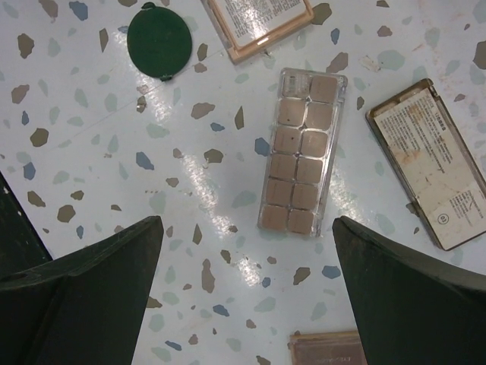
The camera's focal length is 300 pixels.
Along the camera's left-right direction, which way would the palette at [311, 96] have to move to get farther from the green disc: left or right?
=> right
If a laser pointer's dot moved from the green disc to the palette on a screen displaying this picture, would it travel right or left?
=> right
